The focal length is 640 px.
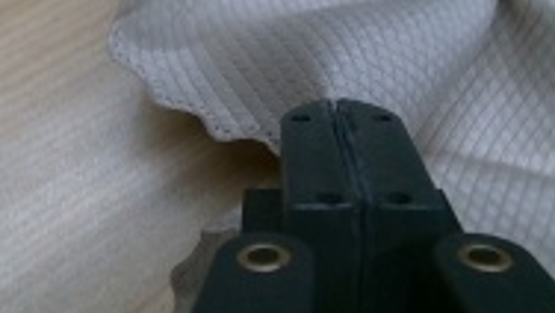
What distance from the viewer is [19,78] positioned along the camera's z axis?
0.147 metres

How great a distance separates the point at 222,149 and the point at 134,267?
3.2 cm

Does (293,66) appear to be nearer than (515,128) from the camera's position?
Yes

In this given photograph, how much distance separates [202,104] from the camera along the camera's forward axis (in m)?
0.125

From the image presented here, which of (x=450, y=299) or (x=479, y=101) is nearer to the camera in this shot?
(x=450, y=299)

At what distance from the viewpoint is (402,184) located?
3.33 inches

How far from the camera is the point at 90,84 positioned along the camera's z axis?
148mm

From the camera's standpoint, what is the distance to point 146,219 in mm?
138

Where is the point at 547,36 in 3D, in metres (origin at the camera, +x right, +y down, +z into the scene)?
(0.061, -0.027, 0.143)

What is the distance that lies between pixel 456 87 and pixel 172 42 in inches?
2.49

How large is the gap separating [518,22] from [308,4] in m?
0.048

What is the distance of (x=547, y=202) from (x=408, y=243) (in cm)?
5.7

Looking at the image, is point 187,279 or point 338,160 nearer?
point 338,160

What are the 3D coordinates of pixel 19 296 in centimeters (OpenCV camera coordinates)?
(-5.2, 2.8, 13.0)

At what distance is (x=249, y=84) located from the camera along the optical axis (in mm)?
124

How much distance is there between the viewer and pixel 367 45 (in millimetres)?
124

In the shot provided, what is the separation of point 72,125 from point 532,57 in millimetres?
106

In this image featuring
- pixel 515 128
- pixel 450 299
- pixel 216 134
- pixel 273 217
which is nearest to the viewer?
pixel 450 299

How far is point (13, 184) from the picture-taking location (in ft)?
0.452

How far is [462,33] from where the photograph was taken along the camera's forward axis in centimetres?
13.8

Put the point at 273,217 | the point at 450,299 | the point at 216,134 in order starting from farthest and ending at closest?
the point at 216,134 > the point at 273,217 > the point at 450,299

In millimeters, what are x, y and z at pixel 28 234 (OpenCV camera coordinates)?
(-52, 16, 134)

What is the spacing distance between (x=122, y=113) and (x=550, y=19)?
0.099 metres
